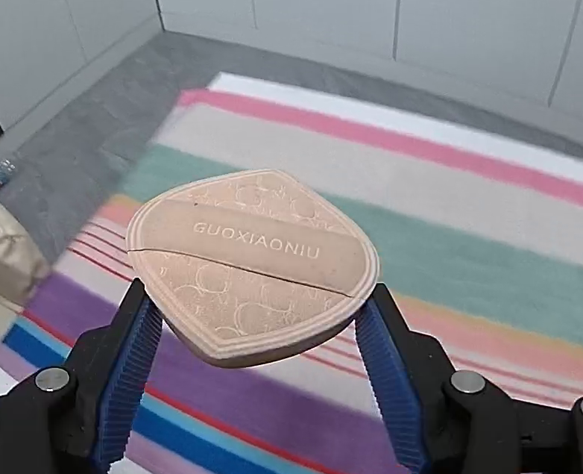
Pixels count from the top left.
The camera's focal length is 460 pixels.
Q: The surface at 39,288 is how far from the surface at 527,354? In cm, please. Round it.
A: roughly 45 cm
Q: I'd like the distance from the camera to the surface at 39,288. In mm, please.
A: roughly 401 mm
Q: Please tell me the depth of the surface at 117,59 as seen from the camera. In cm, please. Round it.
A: roughly 144 cm
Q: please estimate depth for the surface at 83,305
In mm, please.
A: roughly 391 mm
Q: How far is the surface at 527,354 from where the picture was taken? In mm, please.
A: roughly 347 mm
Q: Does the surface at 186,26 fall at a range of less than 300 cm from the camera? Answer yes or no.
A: yes
